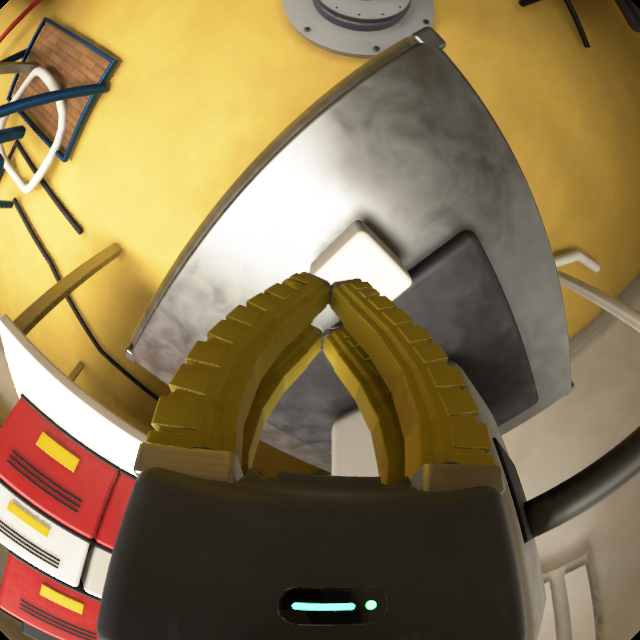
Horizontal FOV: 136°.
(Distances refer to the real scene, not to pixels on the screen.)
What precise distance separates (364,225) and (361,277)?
0.060m

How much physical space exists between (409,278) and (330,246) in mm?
100

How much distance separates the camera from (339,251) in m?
0.276

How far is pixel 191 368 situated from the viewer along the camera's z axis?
0.074 metres

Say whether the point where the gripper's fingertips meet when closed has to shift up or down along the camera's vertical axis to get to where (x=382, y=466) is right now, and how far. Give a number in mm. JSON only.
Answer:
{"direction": "down", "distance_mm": 61}

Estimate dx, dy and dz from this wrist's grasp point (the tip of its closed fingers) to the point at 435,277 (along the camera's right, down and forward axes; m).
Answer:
(0.143, -0.051, 0.170)

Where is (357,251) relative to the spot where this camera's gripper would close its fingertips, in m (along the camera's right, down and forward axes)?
(0.036, -0.068, 0.125)

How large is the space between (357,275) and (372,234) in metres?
0.050

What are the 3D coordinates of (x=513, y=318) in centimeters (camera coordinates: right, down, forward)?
(30.9, -0.2, 35.3)

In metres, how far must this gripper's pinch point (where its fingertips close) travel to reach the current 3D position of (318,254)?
0.207

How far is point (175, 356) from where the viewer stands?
45.7cm

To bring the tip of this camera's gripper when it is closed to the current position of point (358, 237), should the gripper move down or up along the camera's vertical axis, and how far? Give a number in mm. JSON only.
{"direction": "up", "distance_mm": 81}

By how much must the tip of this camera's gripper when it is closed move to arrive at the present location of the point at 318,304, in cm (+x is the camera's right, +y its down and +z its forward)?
(-0.4, -0.4, -2.4)

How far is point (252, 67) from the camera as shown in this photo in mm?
640

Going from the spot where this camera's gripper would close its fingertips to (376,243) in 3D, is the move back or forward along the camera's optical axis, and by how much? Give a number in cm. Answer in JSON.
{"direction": "forward", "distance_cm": 12.2}

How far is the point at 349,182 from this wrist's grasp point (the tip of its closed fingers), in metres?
0.209

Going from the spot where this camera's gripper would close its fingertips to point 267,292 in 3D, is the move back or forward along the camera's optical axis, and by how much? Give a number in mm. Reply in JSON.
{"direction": "back", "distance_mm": 32}

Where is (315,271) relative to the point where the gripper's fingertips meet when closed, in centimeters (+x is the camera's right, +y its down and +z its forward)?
(-0.8, -5.1, 14.9)

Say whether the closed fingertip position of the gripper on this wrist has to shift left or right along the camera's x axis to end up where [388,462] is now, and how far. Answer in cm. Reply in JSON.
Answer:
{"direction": "right", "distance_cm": 2.2}

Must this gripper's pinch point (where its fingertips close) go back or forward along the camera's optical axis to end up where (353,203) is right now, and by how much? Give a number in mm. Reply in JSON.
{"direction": "forward", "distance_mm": 151}
